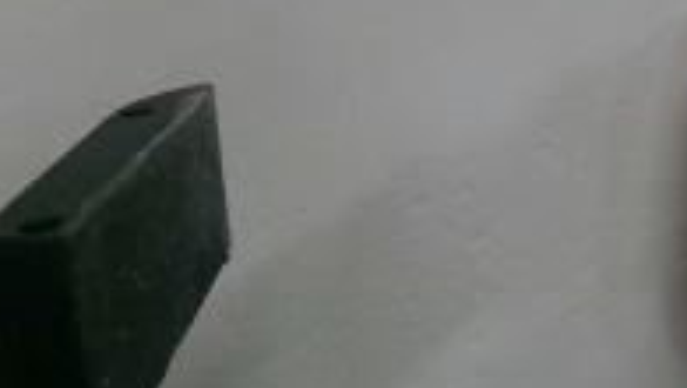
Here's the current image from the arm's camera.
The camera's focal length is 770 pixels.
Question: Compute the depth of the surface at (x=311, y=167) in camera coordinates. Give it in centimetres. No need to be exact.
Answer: 14 centimetres

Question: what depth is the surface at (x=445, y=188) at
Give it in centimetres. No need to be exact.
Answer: 14 centimetres

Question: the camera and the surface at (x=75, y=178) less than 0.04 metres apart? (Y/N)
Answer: N

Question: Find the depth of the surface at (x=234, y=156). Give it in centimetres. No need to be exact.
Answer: 14 centimetres

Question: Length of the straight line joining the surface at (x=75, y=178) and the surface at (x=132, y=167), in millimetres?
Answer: 5 millimetres

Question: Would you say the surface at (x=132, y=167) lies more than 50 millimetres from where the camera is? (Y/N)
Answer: Y

